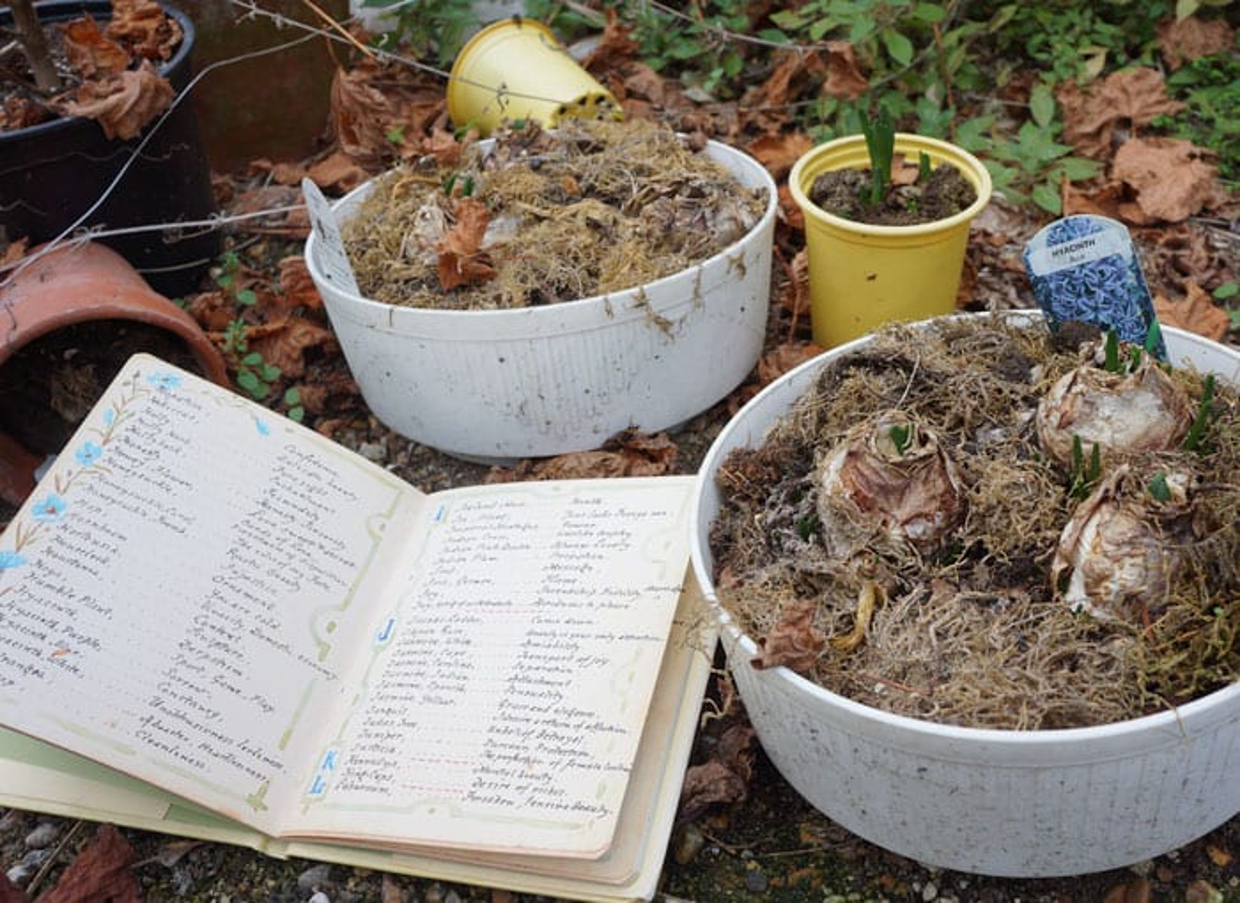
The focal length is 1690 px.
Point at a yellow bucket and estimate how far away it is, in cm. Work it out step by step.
Location: (879, 252)
Endpoints: (829, 346), (934, 138)
Size in the image = sqrt((934 - 829)**2 + (346 - 138)**2) = 233 px
Physical size ~ 12.7 cm
Distance from the camera = focal length * physical size / size in the image = 1690 * 12.7 / 233 = 92.1 cm
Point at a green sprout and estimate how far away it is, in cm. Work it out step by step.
Location: (879, 151)
Endpoints: (877, 202), (881, 107)
Size in the image = sqrt((881 - 877)**2 + (202 - 107)**2) = 95 px
Physical size ~ 5.1 cm
Distance from the camera = focal length * physical size / size in the image = 1690 * 5.1 / 95 = 90.7 cm
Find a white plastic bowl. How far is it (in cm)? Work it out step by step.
Location: (562, 351)
Endpoints: (360, 386), (764, 316)
Size in the image = sqrt((764 - 360)**2 + (386 - 316)**2) = 410 px
Physical size ~ 21.8 cm
Distance from the camera = focal length * physical size / size in the image = 1690 * 21.8 / 410 = 89.9 cm
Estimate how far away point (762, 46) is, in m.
1.225
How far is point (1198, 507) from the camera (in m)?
0.674
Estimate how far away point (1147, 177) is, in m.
1.044
